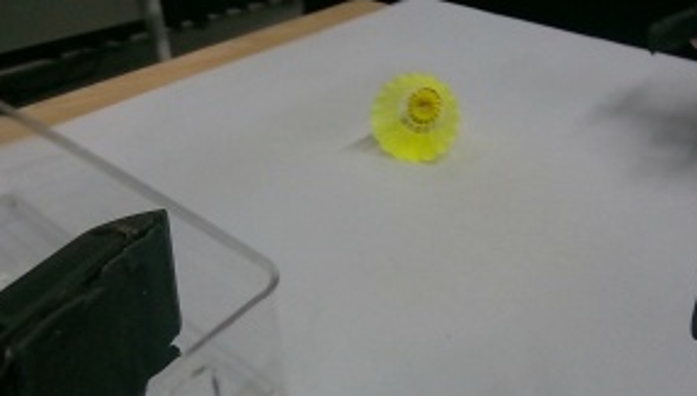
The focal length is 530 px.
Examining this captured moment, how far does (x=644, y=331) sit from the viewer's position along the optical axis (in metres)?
0.259

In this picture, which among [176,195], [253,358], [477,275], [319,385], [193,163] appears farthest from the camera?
[193,163]

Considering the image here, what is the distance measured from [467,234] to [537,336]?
0.270 feet

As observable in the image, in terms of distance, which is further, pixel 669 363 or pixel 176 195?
pixel 176 195

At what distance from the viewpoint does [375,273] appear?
0.294 meters

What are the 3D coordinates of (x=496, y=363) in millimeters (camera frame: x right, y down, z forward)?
(71, 79, 245)

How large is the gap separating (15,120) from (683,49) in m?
0.616

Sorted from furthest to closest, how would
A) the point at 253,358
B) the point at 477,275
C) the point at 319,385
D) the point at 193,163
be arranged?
the point at 193,163, the point at 477,275, the point at 319,385, the point at 253,358

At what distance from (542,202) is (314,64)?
0.280 m

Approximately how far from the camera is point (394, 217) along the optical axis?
0.334 meters

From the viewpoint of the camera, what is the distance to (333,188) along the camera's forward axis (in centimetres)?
36.1

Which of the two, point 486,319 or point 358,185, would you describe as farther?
point 358,185

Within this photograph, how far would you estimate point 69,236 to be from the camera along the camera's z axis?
0.318 meters

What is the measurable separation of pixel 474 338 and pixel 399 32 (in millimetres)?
428

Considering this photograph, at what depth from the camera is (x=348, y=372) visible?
242 mm

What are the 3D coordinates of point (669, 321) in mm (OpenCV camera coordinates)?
(169, 65, 263)

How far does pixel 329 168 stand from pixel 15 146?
7.32 inches

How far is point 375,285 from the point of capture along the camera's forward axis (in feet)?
0.939

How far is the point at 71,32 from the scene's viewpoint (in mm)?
1508

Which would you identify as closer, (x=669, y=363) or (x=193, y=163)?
(x=669, y=363)

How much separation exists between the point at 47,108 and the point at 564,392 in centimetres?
46.8

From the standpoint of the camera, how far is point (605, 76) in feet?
1.663

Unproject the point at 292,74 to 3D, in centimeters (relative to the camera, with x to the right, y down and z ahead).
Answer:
(-5.2, -11.7, 50.8)
